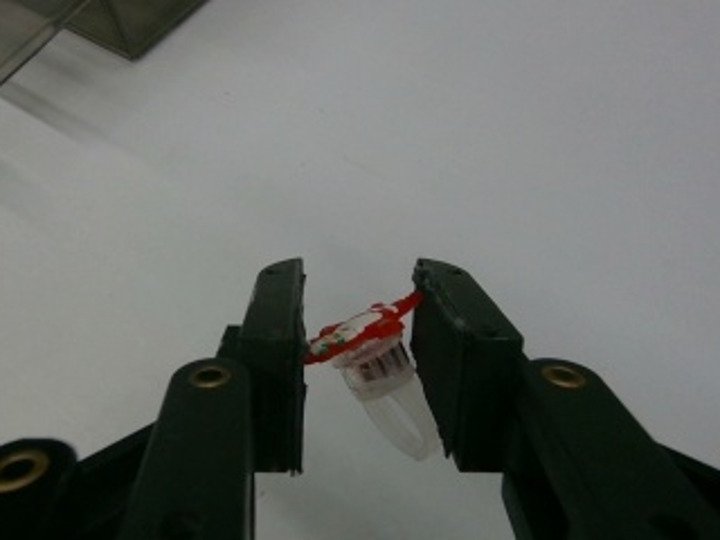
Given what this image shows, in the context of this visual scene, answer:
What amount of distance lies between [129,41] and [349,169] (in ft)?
0.409

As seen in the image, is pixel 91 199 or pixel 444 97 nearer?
pixel 91 199

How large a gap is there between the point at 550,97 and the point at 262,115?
0.132m

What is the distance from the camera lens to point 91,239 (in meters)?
0.188

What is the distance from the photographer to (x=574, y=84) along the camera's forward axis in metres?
0.236

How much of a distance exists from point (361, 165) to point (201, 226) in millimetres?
72

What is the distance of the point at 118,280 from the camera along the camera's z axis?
0.592 ft

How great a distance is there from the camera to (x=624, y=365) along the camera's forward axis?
0.176m

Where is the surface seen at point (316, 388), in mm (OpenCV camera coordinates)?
(-15, 40, 166)

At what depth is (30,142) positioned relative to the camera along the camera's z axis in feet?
0.684

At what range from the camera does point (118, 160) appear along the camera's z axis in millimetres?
206

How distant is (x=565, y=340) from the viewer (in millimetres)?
179

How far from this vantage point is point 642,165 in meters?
0.216

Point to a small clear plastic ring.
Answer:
[372,347]

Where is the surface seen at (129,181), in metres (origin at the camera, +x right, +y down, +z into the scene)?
(-0.099, -0.038, 0.201)

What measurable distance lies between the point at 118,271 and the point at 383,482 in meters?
0.124

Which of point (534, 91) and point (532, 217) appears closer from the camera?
point (532, 217)

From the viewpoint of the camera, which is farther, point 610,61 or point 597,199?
point 610,61
